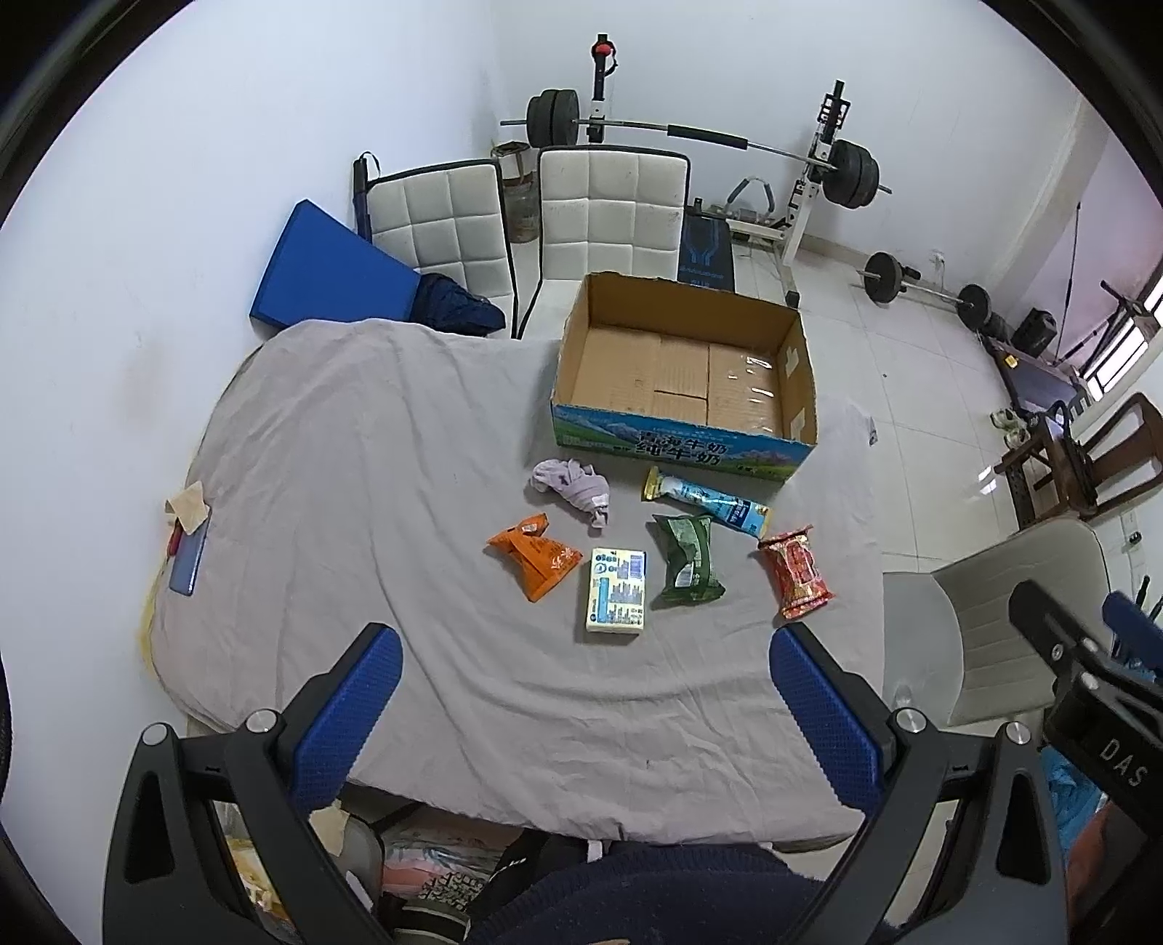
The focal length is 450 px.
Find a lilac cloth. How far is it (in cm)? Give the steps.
Pixel: (587, 490)
Opposite edges: (541, 462), (607, 507)
Size in the image = sqrt((607 - 541)**2 + (507 - 462)**2) = 80 px
Actual size ~ 9.7 cm
Distance = focal length * actual size / size in the image = 450 * 9.7 / 80 = 54.6 cm
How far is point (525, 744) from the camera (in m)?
0.424
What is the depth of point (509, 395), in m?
0.622
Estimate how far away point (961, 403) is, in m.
1.569
